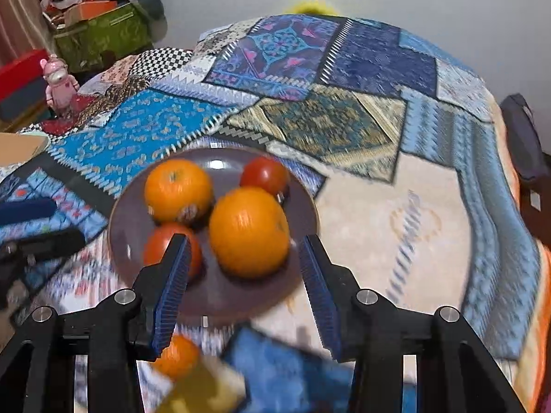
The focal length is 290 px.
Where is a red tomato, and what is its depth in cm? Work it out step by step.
Location: (265, 174)
Edge pixels: (244, 168), (288, 183)
Apparent size = sqrt((288 - 244)**2 + (183 - 168)**2) = 46 px
Physical size ~ 4.3 cm
Distance = focal length * physical size / apparent size = 290 * 4.3 / 46 = 27.1 cm
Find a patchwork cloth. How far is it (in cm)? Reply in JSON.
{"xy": [348, 130], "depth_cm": 39.5}
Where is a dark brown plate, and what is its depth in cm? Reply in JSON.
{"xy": [216, 300], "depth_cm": 21.3}
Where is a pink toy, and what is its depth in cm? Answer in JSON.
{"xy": [61, 90], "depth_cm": 84.6}
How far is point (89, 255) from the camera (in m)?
0.241
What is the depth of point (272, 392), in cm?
16.0
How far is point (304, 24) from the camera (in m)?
0.544
